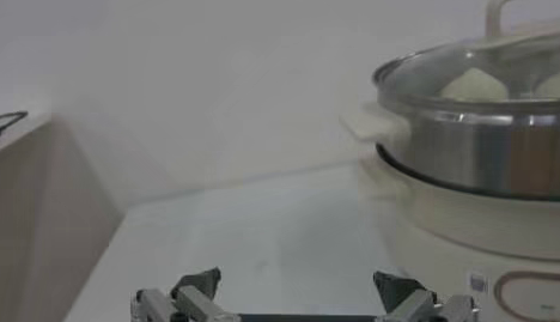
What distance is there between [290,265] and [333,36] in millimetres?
385

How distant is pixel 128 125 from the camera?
0.71 meters

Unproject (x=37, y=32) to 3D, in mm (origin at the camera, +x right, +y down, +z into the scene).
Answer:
(-391, -206, 644)

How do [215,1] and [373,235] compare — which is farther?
[215,1]

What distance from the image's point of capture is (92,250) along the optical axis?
2.615 ft

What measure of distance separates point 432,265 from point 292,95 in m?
0.41

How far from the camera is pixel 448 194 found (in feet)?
1.05

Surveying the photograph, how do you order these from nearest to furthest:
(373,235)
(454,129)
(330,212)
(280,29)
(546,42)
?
(454,129)
(546,42)
(373,235)
(330,212)
(280,29)

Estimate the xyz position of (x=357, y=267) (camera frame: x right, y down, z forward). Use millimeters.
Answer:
(94, 129, 471)

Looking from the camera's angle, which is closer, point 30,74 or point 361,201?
point 361,201

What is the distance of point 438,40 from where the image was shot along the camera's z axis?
2.196 ft

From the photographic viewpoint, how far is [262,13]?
25.39 inches

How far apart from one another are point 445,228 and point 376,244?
171mm

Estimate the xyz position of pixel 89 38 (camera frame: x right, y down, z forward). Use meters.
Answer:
(-0.311, -0.198, 0.650)

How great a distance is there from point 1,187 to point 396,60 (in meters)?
0.73

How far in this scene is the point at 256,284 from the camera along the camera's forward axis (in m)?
0.47

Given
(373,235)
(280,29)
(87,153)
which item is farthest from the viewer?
(87,153)

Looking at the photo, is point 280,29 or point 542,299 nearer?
point 542,299

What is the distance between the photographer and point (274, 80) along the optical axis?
687 mm

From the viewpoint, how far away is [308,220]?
58.5cm

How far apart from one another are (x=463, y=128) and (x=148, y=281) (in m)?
0.43

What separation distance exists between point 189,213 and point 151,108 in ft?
0.65

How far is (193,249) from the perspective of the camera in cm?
56.6
